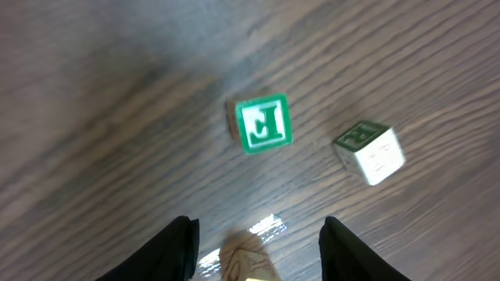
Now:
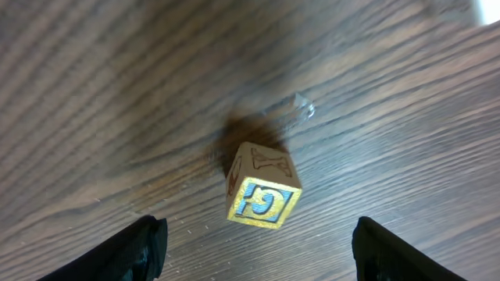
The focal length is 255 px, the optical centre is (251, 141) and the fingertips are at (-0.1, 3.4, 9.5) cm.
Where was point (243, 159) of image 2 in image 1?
[240, 264]
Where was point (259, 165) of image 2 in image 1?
[253, 268]
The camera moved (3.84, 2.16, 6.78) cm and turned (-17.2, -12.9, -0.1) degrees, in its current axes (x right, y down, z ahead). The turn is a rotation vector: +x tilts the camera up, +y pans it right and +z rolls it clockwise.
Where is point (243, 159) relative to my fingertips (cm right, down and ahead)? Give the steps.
Match in image 1: (240, 264)
Lens distortion: small
With the camera's turn undone = (240, 264) rotated by (17.2, 12.9, 0.1) degrees = (297, 180)
Parallax in x = 297 − 243 = 54 px
Pixels from centre = 297 − 251 = 46 px
Depth = (focal length × move right − pixels from centre × move ahead) / parallax = (255 × 3.84 − 46 × 6.78) / 54 = (979.2 − 311.88) / 54 = 667.32 / 54 = 12.4 cm
Right of the camera = (x − centre x) × depth / focal length = (243 − 251) × 12.4 / 255 = -0.4 cm
Down from the camera = (y − centre y) × depth / focal length = (159 − 141) × 12.4 / 255 = 0.9 cm
From the fingertips = (right, down, depth) − fingertips = (-0.4, 0.9, 12.4) − (-0.1, 3.4, 9.5) = (-0.3, -2.5, 2.9) cm
Between the fingers? no
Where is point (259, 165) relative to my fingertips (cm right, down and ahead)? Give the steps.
Match in image 1: (253, 268)
Lens distortion: small
With the camera's turn undone = (253, 268) rotated by (17.2, 12.9, 0.1) degrees = (309, 184)
Parallax in x = 309 − 259 = 50 px
Pixels from centre = 309 − 251 = 58 px
Depth = (focal length × move right − pixels from centre × move ahead) / parallax = (255 × 3.84 − 58 × 6.78) / 50 = (979.2 − 393.24) / 50 = 585.96 / 50 = 11.7 cm
Right of the camera = (x − centre x) × depth / focal length = (259 − 251) × 11.7 / 255 = 0.4 cm
Down from the camera = (y − centre y) × depth / focal length = (165 − 141) × 11.7 / 255 = 1.1 cm
From the fingertips = (right, down, depth) − fingertips = (0.4, 1.1, 11.7) − (-0.1, 3.4, 9.5) = (0.5, -2.3, 2.2) cm
Between the fingers? no
